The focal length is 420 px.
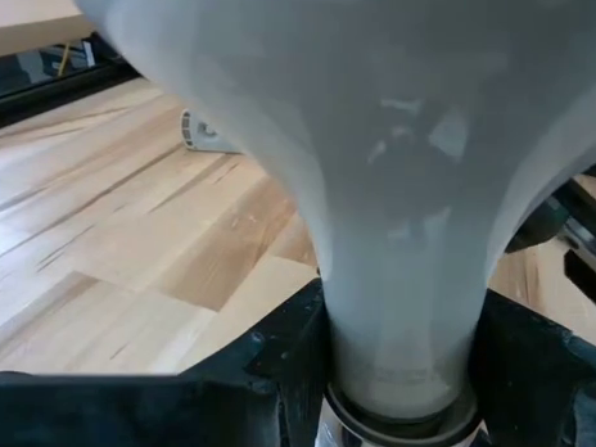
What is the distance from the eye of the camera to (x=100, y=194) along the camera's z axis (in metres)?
0.279

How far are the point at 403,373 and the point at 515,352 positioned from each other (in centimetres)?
2.2

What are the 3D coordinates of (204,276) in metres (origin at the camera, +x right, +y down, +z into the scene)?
(-0.047, 0.027, 0.219)

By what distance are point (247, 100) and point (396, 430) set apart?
0.071m

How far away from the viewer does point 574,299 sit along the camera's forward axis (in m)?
0.210

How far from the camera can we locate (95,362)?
180 millimetres

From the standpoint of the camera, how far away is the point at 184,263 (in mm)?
227

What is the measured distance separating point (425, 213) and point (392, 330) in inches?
1.02

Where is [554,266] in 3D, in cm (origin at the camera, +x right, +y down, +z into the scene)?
(15.3, 2.6, 23.1)

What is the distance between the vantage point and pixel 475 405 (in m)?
0.085

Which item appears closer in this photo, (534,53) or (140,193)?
(534,53)

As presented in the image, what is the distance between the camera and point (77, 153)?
323 mm

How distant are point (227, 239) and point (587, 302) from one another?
0.665ft

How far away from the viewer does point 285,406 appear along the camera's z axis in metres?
0.064

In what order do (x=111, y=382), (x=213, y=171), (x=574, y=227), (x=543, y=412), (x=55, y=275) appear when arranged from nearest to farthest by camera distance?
1. (x=111, y=382)
2. (x=543, y=412)
3. (x=574, y=227)
4. (x=55, y=275)
5. (x=213, y=171)

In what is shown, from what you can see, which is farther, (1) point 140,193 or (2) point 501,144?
(1) point 140,193

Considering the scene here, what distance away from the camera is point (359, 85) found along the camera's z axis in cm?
5.0
